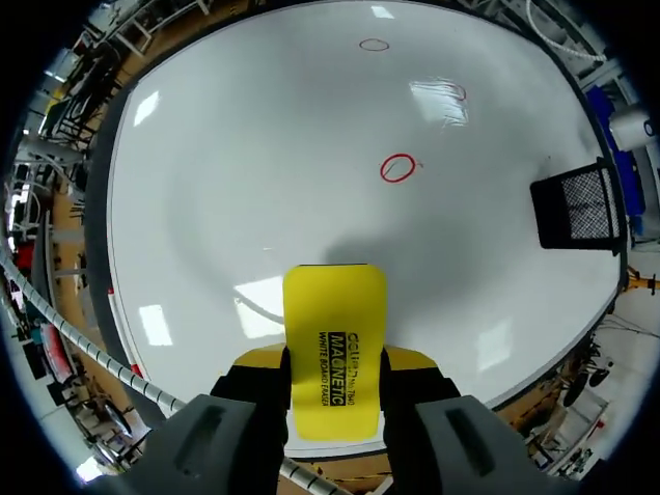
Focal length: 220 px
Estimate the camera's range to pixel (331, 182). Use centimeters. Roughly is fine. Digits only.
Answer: 16
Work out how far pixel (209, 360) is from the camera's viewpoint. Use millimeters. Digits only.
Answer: 165
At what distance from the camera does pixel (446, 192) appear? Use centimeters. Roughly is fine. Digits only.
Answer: 15
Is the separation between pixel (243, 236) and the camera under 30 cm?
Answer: Yes
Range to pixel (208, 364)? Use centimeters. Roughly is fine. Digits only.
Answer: 17
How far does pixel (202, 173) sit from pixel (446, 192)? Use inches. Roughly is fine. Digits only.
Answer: 8
